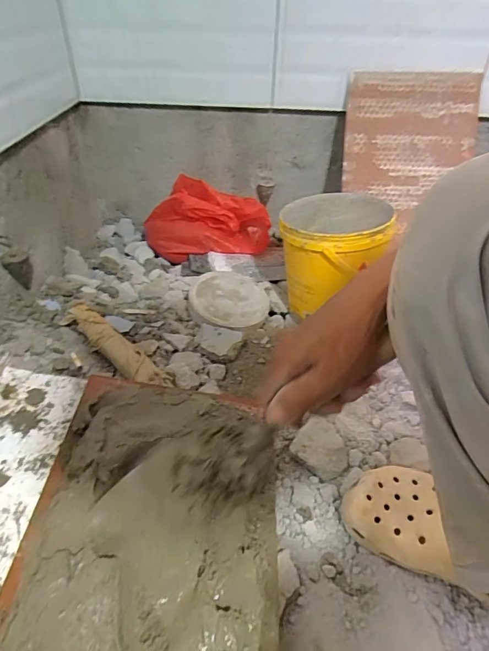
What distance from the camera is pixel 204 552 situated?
0.396 meters

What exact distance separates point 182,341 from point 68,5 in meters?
0.688

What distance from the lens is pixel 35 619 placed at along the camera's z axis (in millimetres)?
327

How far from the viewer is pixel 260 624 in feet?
1.196

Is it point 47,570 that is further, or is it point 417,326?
point 47,570

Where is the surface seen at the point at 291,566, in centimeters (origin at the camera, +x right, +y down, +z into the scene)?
(5.0, 26.1, 43.9)

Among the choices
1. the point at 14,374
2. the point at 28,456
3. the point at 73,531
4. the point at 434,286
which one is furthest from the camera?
the point at 14,374

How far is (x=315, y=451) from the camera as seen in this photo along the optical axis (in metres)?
0.533

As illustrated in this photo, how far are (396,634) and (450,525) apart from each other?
149 mm

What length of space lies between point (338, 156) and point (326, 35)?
235 mm

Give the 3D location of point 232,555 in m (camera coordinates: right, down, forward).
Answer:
(-0.012, 0.227, 0.400)

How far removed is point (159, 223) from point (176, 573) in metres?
0.728

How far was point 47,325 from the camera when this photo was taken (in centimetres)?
64.7

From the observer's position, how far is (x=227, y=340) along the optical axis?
68.5cm

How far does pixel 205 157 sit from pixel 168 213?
6.99 inches

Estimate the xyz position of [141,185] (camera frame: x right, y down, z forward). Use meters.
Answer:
(-0.262, -0.357, 1.032)

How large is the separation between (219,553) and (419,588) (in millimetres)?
230

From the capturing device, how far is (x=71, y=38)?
80.5 cm

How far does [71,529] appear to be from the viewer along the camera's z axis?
38.8 cm

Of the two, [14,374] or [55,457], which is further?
[14,374]

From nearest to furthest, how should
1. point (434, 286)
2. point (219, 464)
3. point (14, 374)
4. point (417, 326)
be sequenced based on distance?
point (434, 286)
point (417, 326)
point (219, 464)
point (14, 374)

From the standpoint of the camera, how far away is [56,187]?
2.680ft

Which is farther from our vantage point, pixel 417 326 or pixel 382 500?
pixel 382 500
